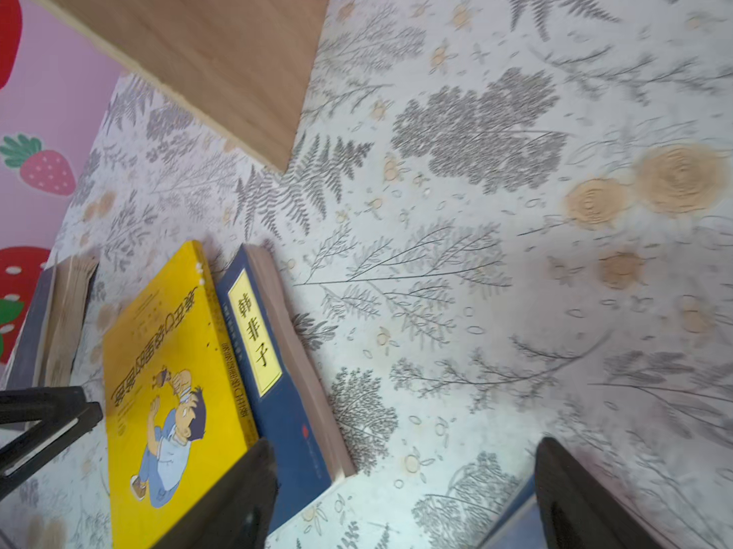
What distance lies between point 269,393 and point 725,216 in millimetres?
286

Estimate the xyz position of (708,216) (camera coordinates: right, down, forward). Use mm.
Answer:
(173, -27, 151)

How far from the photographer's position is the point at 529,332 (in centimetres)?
18.3

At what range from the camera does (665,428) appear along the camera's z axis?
0.143 meters

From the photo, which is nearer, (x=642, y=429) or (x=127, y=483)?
(x=642, y=429)

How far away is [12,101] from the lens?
0.550 m

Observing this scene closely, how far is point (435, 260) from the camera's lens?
0.735 ft

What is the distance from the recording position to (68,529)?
0.356 m

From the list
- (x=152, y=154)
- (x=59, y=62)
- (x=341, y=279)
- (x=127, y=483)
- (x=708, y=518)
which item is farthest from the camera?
(x=59, y=62)

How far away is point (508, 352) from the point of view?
18.7cm

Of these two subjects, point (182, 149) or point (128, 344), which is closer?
point (128, 344)

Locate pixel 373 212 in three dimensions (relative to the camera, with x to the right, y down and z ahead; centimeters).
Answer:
(0.7, -4.5, 26.0)

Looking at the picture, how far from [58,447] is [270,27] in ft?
1.174

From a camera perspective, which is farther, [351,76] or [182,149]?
[182,149]

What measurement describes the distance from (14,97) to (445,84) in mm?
650

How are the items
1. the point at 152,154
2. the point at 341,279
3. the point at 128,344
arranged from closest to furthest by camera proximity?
the point at 341,279 → the point at 128,344 → the point at 152,154

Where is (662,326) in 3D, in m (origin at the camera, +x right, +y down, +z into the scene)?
(0.147, 0.024, 0.151)

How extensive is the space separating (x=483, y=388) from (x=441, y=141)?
0.164m

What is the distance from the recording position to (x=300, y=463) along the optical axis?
22.0 centimetres

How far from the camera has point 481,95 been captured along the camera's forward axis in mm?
235

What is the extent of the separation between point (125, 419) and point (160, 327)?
7.6 cm

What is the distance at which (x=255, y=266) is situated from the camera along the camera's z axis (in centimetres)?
28.2

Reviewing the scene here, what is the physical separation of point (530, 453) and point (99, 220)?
56.2 centimetres
